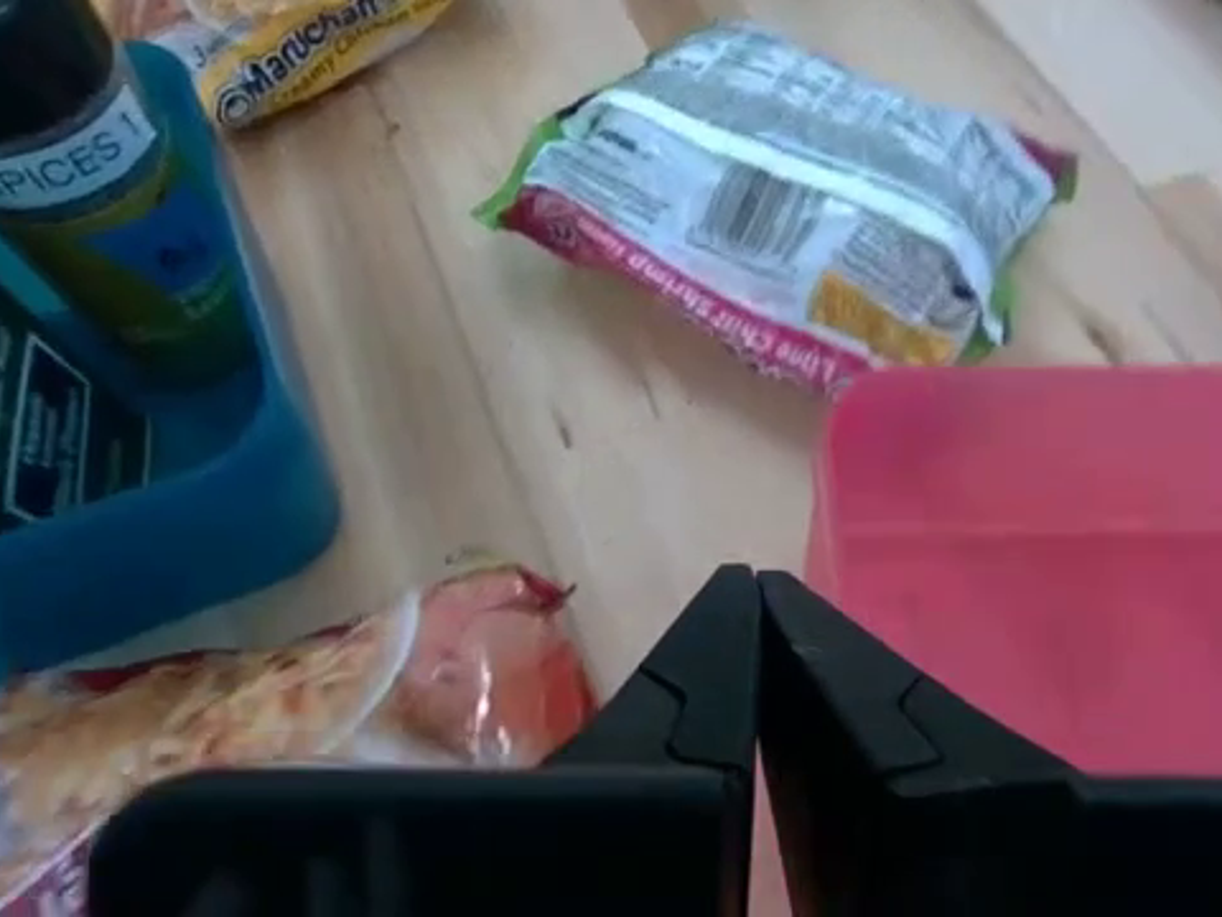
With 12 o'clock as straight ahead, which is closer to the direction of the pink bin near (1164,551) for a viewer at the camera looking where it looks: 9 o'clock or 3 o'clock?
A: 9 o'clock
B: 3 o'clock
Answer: B
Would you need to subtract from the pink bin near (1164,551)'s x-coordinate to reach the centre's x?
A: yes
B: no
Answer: A
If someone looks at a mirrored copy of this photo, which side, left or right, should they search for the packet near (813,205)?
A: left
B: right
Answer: A
